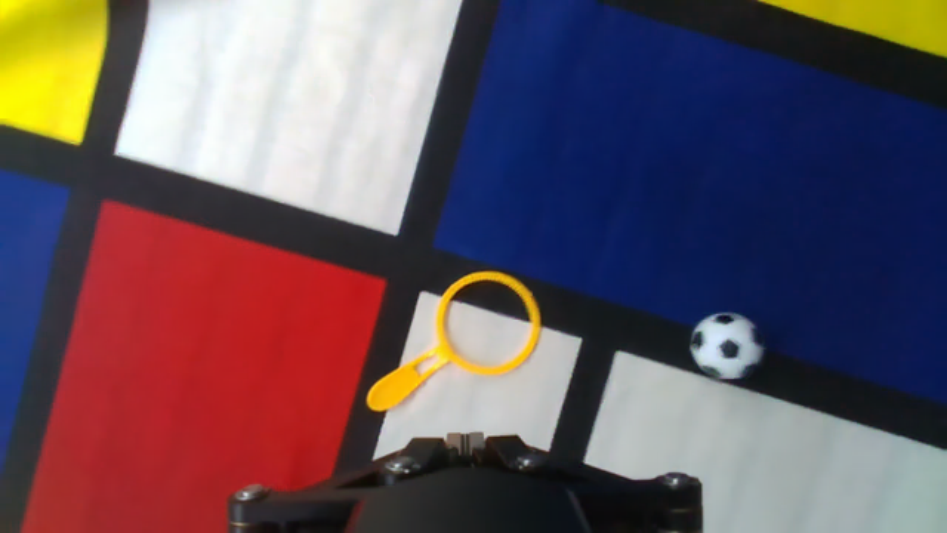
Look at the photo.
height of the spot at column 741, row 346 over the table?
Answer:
approx. 33 mm
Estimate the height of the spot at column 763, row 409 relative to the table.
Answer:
approx. 0 mm
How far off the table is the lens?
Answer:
approx. 378 mm
